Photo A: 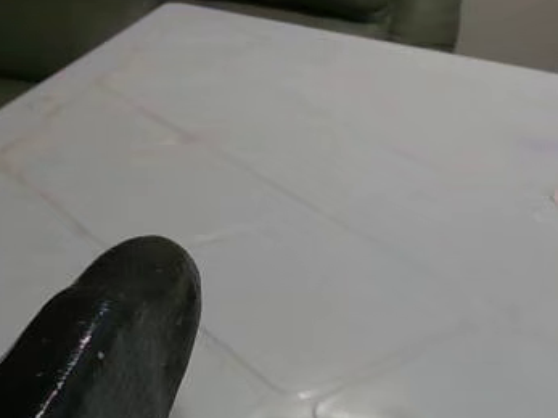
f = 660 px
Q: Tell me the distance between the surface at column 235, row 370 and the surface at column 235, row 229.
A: 10.2 centimeters
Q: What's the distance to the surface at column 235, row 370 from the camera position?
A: 23.7 centimeters
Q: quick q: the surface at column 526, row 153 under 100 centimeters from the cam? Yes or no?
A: Yes
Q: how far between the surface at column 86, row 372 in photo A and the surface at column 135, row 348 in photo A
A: 1.1 centimeters
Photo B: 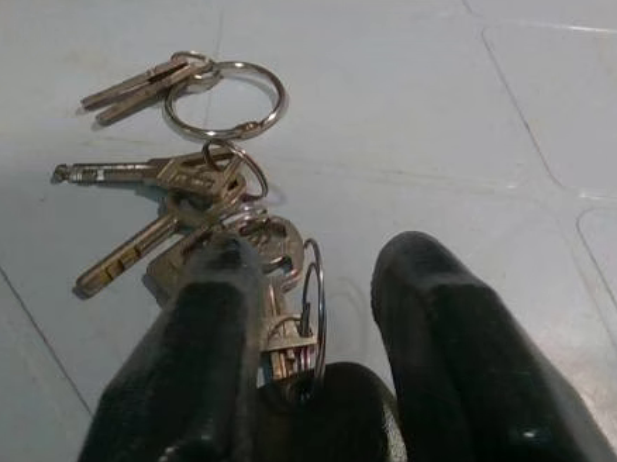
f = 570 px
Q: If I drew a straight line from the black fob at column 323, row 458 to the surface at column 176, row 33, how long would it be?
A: 17.2 centimeters
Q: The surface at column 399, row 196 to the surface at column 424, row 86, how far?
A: 5.7 centimeters
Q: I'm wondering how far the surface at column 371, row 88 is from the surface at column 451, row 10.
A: 7.1 centimeters
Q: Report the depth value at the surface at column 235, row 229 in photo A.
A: 32.7 centimeters
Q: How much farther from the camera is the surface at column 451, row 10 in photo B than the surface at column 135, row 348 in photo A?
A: 15.7 centimeters
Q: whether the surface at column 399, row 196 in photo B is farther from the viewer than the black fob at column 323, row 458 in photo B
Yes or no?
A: Yes
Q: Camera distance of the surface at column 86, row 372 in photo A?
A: 6.7 centimeters
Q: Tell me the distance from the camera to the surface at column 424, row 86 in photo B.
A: 19.4 centimeters
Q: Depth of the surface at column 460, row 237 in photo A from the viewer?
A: 34.3 centimeters
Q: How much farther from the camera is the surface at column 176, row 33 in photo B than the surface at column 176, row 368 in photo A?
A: 11.8 centimeters
